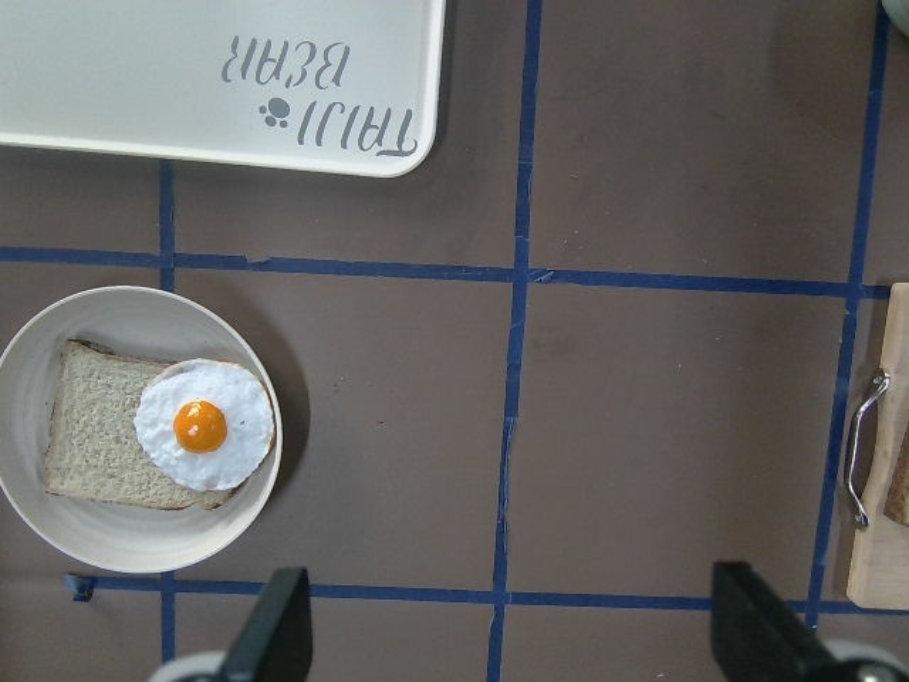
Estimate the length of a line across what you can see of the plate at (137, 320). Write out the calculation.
Physical size ≈ 19.8 cm
Edge pixels: (141, 287), (141, 571)
Size in the image = 571 − 287 = 284 px
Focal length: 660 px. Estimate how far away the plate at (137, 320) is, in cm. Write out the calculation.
Depth = focal length × physical size ÷ size in the image = 660 × 19.8 ÷ 284 = 46.0 cm
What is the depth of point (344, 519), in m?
0.480
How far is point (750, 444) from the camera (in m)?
0.479
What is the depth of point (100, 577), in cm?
48.4
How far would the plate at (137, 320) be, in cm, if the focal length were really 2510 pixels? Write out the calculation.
Depth = focal length × physical size ÷ size in the image = 2510 × 19.8 ÷ 284 = 175.0 cm
